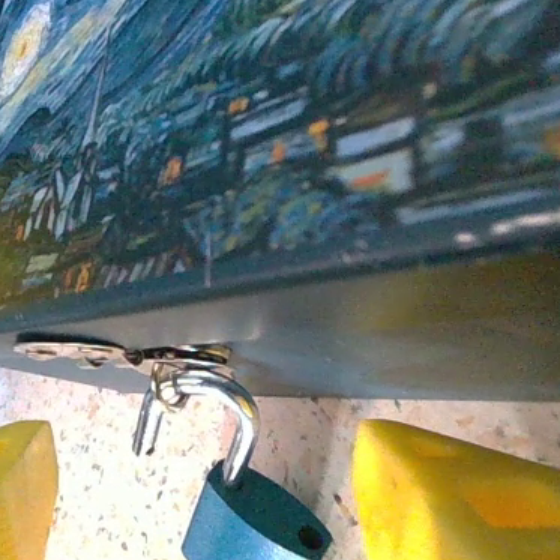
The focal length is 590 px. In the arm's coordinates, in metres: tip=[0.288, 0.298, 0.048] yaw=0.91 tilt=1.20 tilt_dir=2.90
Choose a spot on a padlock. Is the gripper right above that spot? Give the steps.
Padlock: at (255, 532)
Going straight down, the gripper lands at: (247, 458)
Error right in the picture ~ -0.004 m
Error up in the picture ~ -0.011 m
Picture right, in the arm's axes = (cos(yaw), sin(yaw)) = (cos(0.91), sin(0.91)) = (0.614, 0.790)
Picture up, in the arm's axes = (-sin(yaw), cos(yaw)) = (-0.790, 0.614)
Move = error right * picture right + error up * picture up = -0.004 * (0.614, 0.790) + (-0.011) * (-0.790, 0.614) = (0.006, -0.010) m
New position = tip + move = (0.288, 0.298) + (0.006, -0.010) = (0.294, 0.288) m
Distance to move = sqrt(0.006**2 + (-0.010)**2) = 0.012 m
Lined up (within 0.02 m)? 0.012 < 0.02, so yes
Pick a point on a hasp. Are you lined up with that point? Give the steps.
Hasp: at (117, 349)
Going straight down, the gripper lands at: (247, 458)
Error right in the picture ~ 0.006 m (as if seen from straight overhead; perspective puts the point's pixel left of the landing spot)
Error up in the picture ~ 0.009 m
Picture right, in the arm's axes = (cos(yaw), sin(yaw)) = (cos(0.91), sin(0.91)) = (0.614, 0.790)
Picture up, in the arm's axes = (-sin(yaw), cos(yaw)) = (-0.790, 0.614)
Move = error right * picture right + error up * picture up = 0.006 * (0.614, 0.790) + 0.009 * (-0.790, 0.614) = (-0.003, 0.010) m
New position = tip + move = (0.288, 0.298) + (-0.003, 0.010) = (0.285, 0.308) m
Distance to move = sqrt((-0.003)**2 + 0.010**2) = 0.010 m
Lined up (within 0.02 m)? 0.010 < 0.02, so yes
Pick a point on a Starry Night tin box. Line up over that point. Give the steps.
Starry Night tin box: at (314, 59)
Going straight down, the gripper lands at: (247, 458)
Error right in the picture ~ 0.052 m
Error up in the picture ~ 0.018 m
Picture right, in the arm's axes = (cos(yaw), sin(yaw)) = (cos(0.91), sin(0.91)) = (0.614, 0.790)
Picture up, in the arm's axes = (-sin(yaw), cos(yaw)) = (-0.790, 0.614)
Move = error right * picture right + error up * picture up = 0.052 * (0.614, 0.790) + 0.018 * (-0.790, 0.614) = (0.018, 0.052) m
New position = tip + move = (0.288, 0.298) + (0.018, 0.052) = (0.306, 0.350) m
Distance to move = sqrt(0.018**2 + 0.052**2) = 0.055 m
Lined up already (within 0.02 m)? 0.055 >= 0.02, so no
